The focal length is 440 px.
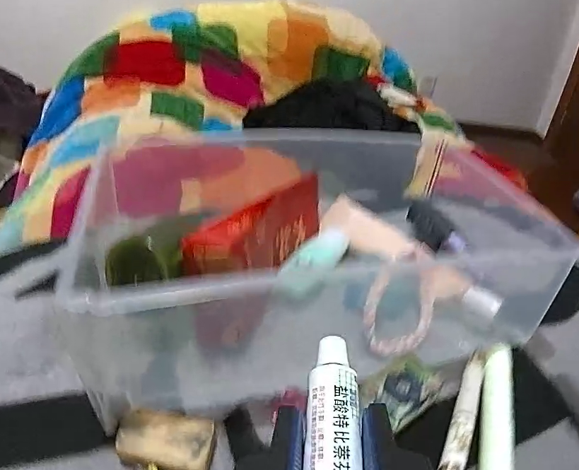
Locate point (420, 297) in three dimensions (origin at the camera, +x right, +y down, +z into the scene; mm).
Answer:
(57, 27, 182)

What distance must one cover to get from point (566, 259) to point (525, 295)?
0.031 metres

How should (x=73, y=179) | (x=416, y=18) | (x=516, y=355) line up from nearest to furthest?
(x=516, y=355) < (x=73, y=179) < (x=416, y=18)

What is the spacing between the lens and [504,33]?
1.893 metres

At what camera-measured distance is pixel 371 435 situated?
93 mm

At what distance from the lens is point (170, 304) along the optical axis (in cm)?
14.4

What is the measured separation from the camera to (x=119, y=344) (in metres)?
0.149

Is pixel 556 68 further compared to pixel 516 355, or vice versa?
pixel 556 68

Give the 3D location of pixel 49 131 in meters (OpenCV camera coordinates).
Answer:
(-0.436, -0.202, 0.691)

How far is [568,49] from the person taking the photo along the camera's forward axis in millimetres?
1965

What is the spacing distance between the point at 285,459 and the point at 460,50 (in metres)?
2.260

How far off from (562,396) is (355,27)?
3.145ft

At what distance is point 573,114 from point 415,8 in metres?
1.103

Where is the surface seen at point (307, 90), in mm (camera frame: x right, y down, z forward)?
(29, -287, 824)

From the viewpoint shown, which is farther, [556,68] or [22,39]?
[556,68]

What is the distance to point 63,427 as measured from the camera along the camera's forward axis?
0.167m

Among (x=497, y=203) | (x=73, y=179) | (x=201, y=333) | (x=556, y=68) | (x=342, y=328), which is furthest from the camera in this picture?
(x=556, y=68)

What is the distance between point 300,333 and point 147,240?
0.086 m

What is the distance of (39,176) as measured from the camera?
1.931 feet

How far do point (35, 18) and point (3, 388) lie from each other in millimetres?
1714

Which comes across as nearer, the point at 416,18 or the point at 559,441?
the point at 559,441

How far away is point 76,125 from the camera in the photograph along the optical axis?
665mm

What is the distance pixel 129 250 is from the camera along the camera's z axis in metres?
0.205
